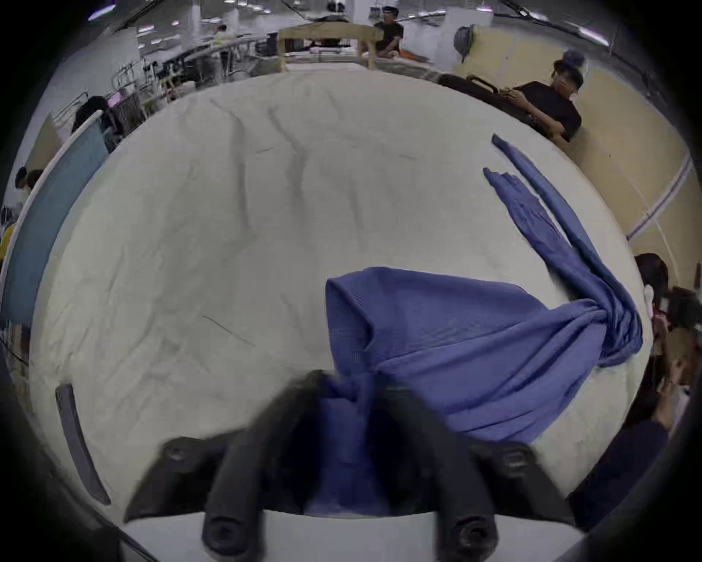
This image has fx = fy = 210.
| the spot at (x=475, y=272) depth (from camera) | 14 cm |
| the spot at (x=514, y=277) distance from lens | 14 cm |
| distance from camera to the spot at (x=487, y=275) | 14 cm |
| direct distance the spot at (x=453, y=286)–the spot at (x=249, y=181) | 20 cm |
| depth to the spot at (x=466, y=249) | 15 cm |
